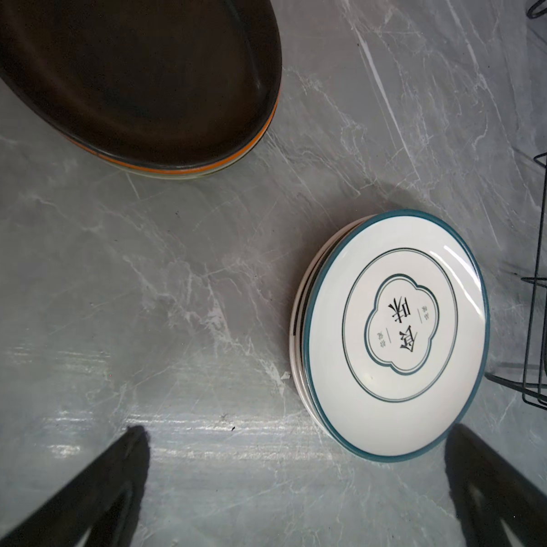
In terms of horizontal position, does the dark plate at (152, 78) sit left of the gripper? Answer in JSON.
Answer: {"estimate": true}
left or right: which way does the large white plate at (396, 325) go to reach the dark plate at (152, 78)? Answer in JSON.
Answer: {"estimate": "left"}
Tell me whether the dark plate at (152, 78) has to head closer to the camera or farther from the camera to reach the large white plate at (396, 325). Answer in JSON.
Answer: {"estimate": "farther"}
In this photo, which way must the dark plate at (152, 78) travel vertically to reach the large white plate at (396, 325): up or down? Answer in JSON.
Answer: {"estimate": "down"}
